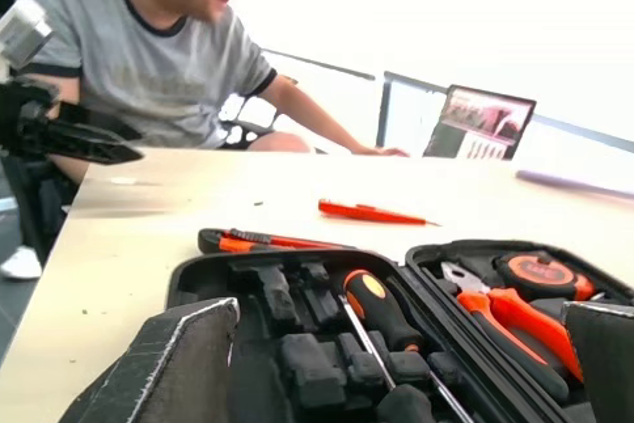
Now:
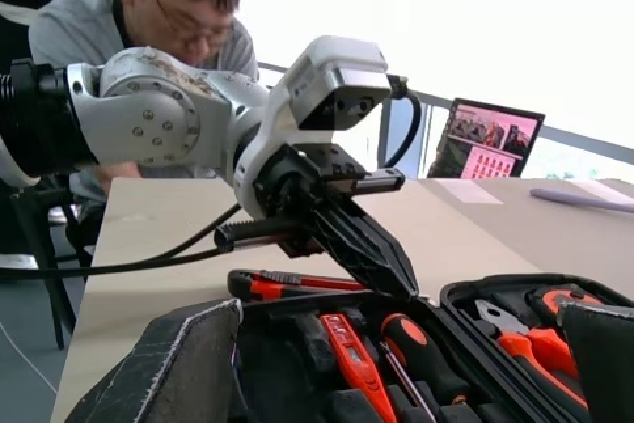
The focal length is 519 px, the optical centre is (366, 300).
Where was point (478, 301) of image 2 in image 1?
[444, 263]
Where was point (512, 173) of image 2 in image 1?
[504, 157]
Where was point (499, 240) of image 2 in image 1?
[479, 214]
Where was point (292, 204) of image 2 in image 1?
moved
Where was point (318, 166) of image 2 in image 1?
moved
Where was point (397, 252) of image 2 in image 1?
moved
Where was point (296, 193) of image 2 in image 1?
moved
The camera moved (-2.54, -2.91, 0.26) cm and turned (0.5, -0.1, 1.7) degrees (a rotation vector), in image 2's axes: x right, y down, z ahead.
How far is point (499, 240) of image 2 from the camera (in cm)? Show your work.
In image 1: (479, 214)
Lens distortion: small
Without the rotation = (479, 214) rotated by (-0.5, 0.1, -1.7) degrees = (477, 215)
Disparity in y = 215 − 240 = -25 px
Pixels from centre = 215 − 300 = -85 px
Depth = (focal length × move down − pixels from centre × move ahead) / disparity = (519 × (-2.91) − (-85) × 0.26) / (-25) = (-1510.29 − (-22.1)) / (-25) = -1488.19 / (-25) = 59.5 cm
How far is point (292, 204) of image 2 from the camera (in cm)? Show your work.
In image 1: it moved, so can't triangulate
Estimated depth ≈ 29.4 cm
